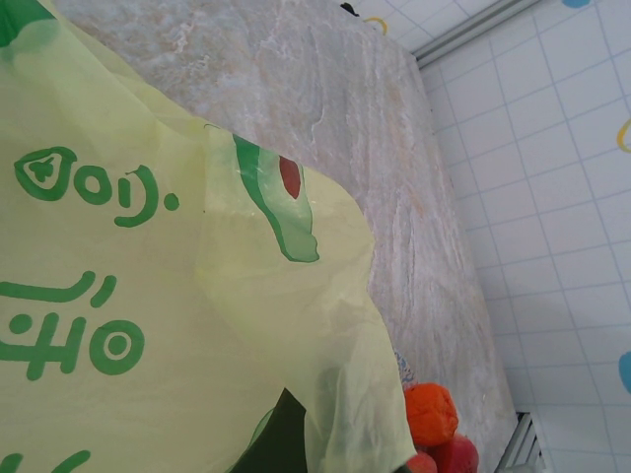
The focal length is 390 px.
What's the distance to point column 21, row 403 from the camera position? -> 17 centimeters.
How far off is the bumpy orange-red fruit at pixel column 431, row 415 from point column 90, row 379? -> 31 centimeters.
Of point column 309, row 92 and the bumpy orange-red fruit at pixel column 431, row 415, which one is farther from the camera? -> Point column 309, row 92.
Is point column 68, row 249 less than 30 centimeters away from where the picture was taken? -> Yes.
